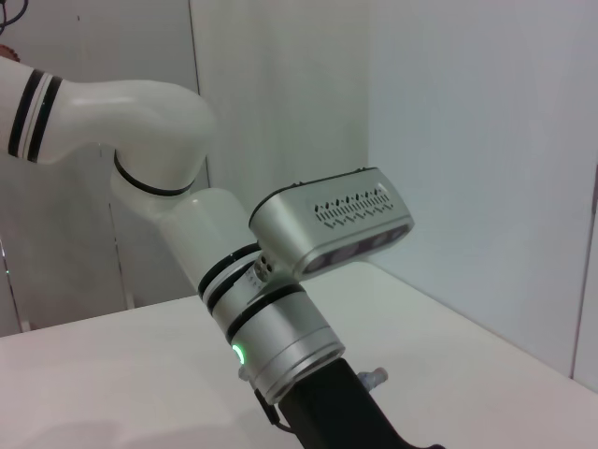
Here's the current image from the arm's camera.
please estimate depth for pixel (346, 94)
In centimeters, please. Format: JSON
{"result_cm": 121.0}
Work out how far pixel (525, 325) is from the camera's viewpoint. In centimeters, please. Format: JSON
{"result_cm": 63.1}
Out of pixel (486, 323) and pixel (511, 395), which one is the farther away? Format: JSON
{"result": "pixel (486, 323)"}
